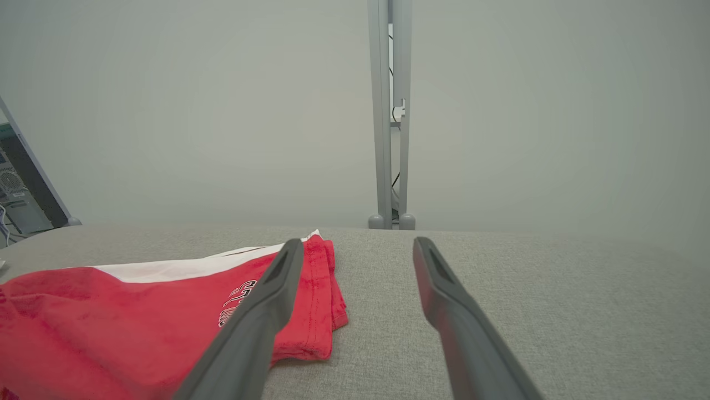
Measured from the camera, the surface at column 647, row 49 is 43.2 cm away.
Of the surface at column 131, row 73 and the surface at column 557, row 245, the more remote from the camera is the surface at column 131, row 73.
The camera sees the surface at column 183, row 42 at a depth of 54.7 cm.
